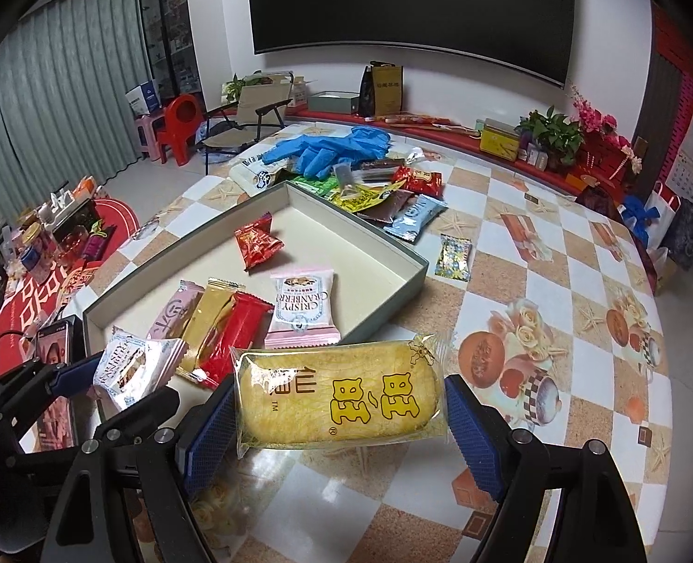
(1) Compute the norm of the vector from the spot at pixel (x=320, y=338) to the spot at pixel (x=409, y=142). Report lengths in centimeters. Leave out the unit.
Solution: 128.2
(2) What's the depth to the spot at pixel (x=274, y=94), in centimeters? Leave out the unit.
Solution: 133.5
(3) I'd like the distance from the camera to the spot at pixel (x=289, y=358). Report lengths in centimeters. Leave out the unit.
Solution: 10.5
